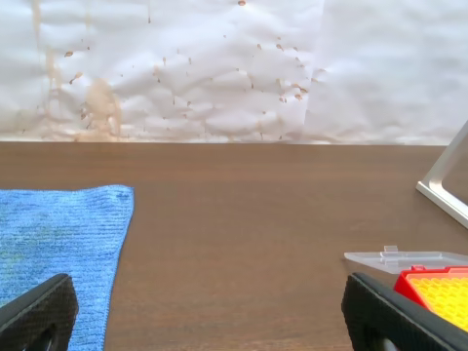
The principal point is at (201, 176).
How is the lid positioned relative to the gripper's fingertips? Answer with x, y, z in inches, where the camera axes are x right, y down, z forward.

[8.5, 2.4, 10.1]

